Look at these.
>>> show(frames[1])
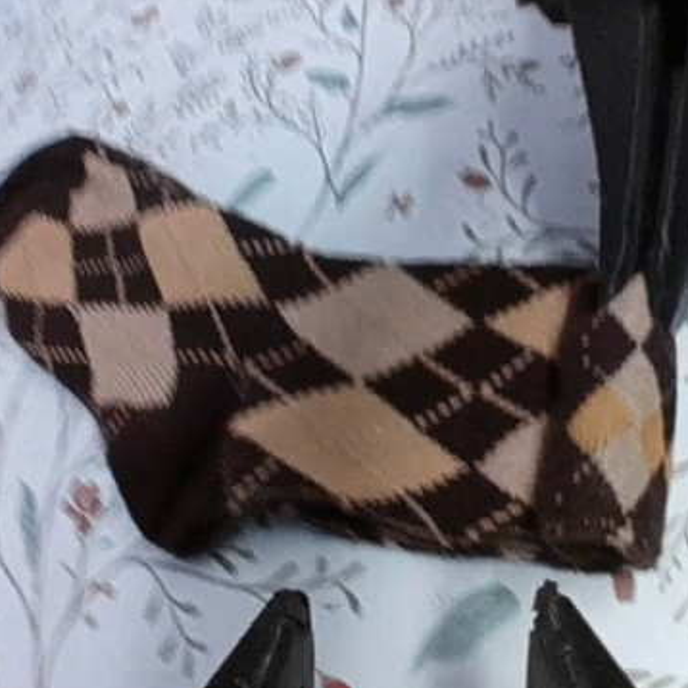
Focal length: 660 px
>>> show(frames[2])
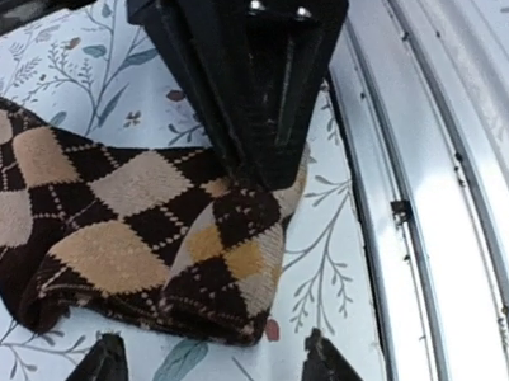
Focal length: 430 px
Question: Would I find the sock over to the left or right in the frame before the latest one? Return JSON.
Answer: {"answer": "right"}

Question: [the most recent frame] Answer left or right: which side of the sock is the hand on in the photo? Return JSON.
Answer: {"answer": "right"}

